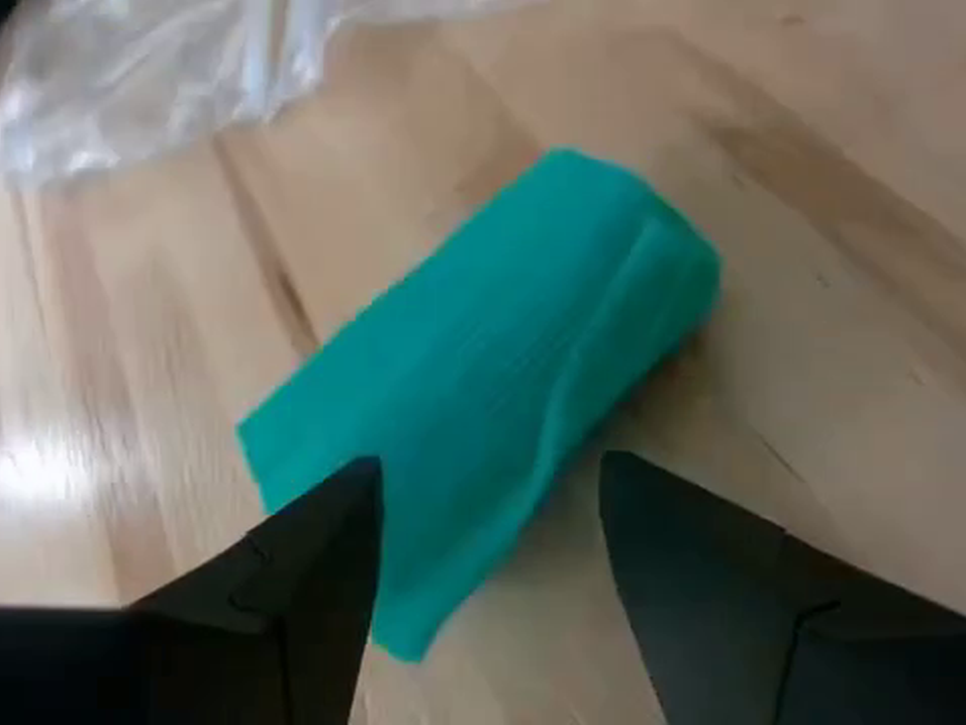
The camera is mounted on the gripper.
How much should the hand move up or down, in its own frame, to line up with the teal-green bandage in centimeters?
Nudge it 0.4 centimetres up.
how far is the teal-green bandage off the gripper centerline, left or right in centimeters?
I'd say 0.2 centimetres left.
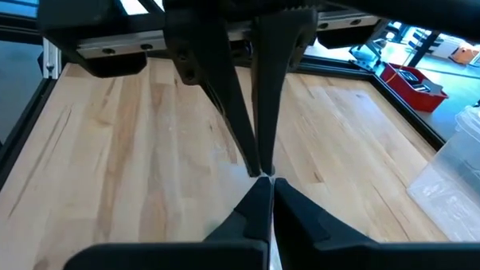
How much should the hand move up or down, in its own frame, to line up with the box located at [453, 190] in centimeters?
Nudge it 13.8 centimetres down.
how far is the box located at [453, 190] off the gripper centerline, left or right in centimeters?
I'd say 28.5 centimetres right.
